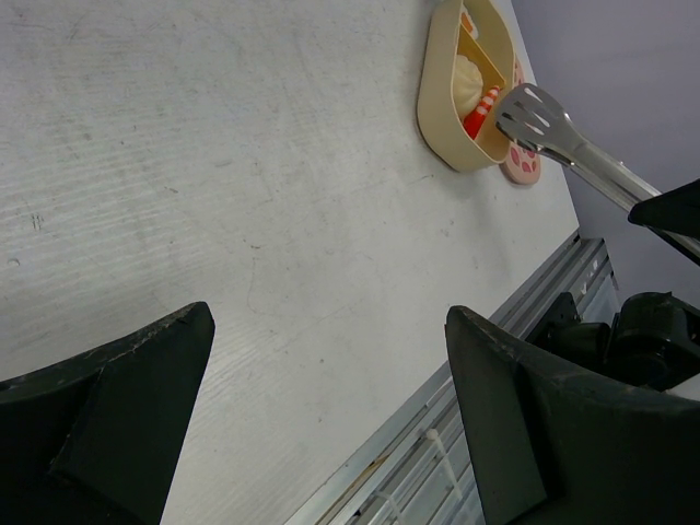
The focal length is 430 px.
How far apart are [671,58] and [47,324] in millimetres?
729

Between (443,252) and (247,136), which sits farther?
(443,252)

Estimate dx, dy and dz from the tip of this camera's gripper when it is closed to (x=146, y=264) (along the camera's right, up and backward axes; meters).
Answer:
(-0.095, 0.018, -0.070)

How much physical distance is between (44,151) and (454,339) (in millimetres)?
198

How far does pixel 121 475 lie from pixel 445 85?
371 millimetres

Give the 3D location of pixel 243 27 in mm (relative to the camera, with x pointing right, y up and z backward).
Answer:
(-65, 158, -282)

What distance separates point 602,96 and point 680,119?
102mm

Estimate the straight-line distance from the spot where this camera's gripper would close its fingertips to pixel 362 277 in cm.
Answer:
17.5

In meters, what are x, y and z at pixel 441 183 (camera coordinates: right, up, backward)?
(0.096, 0.080, -0.413)

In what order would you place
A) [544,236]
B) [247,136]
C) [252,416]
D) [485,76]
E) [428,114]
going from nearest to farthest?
[252,416], [247,136], [428,114], [485,76], [544,236]

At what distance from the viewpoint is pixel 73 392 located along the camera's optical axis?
2.99 inches

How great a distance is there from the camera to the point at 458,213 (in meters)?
0.425

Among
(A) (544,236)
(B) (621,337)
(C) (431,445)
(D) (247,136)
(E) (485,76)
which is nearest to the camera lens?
(D) (247,136)

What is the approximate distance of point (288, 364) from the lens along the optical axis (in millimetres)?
269

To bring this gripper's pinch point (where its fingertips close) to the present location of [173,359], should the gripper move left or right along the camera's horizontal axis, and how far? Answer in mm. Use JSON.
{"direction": "left", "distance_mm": 42}

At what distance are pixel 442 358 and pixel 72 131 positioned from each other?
1.026 feet

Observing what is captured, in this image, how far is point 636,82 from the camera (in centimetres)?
58.3

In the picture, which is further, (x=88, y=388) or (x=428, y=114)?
(x=428, y=114)

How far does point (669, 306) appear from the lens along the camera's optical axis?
1.370 ft

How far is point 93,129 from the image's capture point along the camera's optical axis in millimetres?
211

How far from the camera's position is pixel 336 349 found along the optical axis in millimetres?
296

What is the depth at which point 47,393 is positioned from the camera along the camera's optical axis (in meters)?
0.072

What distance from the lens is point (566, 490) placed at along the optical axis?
7.1 cm

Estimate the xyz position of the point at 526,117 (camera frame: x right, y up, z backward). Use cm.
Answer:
(17.4, 14.0, -40.0)

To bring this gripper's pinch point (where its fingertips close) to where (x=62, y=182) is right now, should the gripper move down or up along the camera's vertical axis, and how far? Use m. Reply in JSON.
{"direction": "up", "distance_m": 0.056}

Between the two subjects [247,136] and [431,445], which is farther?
[431,445]

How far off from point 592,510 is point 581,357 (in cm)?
45.1
